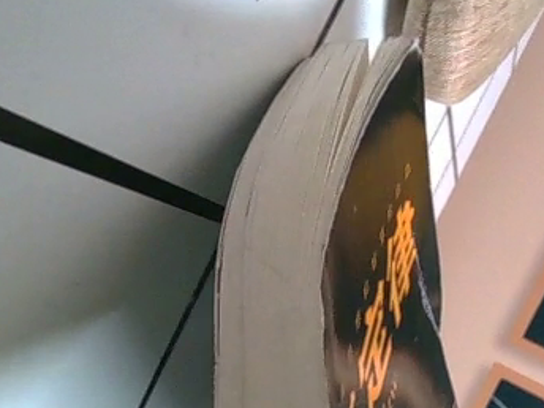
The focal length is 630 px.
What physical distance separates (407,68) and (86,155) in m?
0.080

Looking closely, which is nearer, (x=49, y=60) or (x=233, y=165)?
(x=49, y=60)

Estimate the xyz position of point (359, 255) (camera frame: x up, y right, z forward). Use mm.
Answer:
(-11, 18, 127)

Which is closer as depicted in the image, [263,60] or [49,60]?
[49,60]

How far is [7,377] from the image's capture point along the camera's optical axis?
3.90 inches

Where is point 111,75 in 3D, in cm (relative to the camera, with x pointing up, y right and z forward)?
(1.8, -2.3, 9.3)

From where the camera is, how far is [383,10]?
183mm

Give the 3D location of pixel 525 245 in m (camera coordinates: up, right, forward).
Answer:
(-0.039, 0.235, 0.577)

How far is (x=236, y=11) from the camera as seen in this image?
0.378ft

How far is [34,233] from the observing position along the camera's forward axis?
3.59 inches

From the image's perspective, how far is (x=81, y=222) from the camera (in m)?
0.100

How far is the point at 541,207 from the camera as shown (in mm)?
578

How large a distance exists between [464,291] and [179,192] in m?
0.508

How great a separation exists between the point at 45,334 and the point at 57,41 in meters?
0.049

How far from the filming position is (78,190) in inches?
3.81

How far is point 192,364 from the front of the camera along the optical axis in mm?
170

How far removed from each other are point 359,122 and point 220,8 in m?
0.032

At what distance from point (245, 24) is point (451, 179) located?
1.288 ft

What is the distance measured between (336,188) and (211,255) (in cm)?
5.6

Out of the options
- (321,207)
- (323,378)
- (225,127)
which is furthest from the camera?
(225,127)

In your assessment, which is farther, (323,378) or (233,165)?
(233,165)

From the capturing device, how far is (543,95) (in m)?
0.593

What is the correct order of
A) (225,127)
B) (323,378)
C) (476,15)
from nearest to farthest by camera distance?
1. (323,378)
2. (225,127)
3. (476,15)
